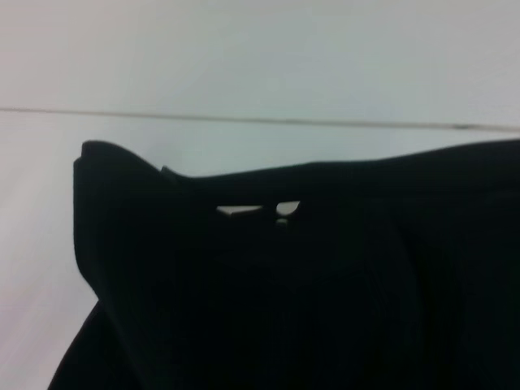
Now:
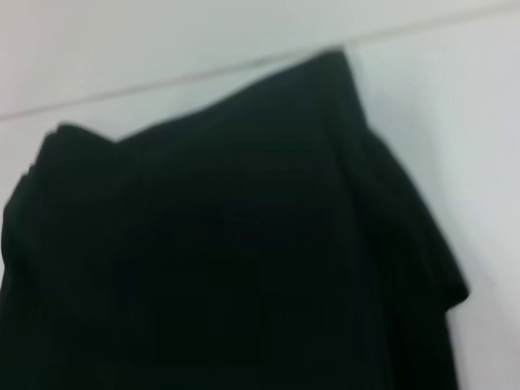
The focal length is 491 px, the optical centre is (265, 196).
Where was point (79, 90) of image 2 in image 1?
[234, 102]
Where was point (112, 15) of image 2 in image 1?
[286, 35]
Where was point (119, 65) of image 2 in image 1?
[286, 86]
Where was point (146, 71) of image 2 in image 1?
[318, 98]
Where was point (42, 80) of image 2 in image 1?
[194, 82]
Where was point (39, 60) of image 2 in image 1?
[194, 63]
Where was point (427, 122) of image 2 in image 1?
out of view
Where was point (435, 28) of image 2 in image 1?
out of view
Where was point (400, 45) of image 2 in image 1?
out of view
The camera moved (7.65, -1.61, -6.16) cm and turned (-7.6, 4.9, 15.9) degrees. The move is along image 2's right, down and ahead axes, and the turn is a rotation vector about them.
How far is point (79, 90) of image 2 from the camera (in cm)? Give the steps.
Match in image 1: (234, 102)
Lens distortion: small
With the camera's turn undone = (234, 102) rotated by (7.6, -4.9, -15.9) degrees = (155, 50)
Parallax in x = 155 - 79 = 76 px
Pixels from centre = 155 - 265 = -110 px
Depth = (focal length * move right - pixels from centre * move ahead) / parallax = (491 * 7.65 - (-110) * (-6.16)) / 76 = (3756.15 - 677.6) / 76 = 3078.55 / 76 = 40.5 cm
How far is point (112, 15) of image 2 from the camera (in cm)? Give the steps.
Match in image 1: (286, 35)
Lens distortion: small
With the camera's turn undone = (286, 35) rotated by (7.6, -4.9, -15.9) degrees = (188, -34)
Parallax in x = 188 - 112 = 76 px
Pixels from centre = 188 - 265 = -77 px
Depth = (focal length * move right - pixels from centre * move ahead) / parallax = (491 * 7.65 - (-77) * (-6.16)) / 76 = (3756.15 - 474.32) / 76 = 3281.83 / 76 = 43.2 cm
